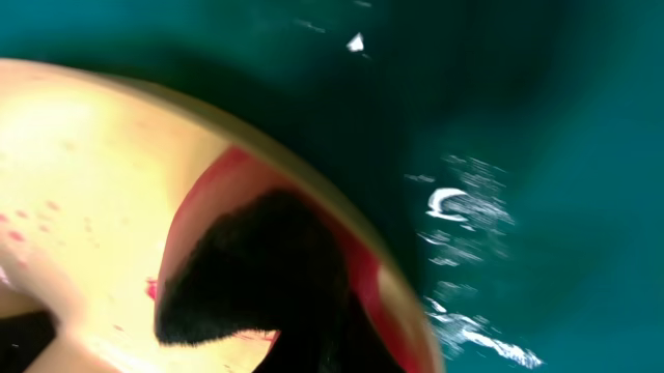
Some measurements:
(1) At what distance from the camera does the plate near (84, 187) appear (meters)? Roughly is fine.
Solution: ~0.11 meters
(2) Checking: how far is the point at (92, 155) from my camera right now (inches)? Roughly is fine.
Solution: ~4 inches
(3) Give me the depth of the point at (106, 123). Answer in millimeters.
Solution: ~95 millimeters
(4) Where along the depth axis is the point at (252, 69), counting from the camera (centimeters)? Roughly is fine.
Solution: ~8 centimeters
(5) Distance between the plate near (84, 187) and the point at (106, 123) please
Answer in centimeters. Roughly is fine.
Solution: ~3 centimeters
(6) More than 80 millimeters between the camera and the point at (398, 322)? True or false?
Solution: true
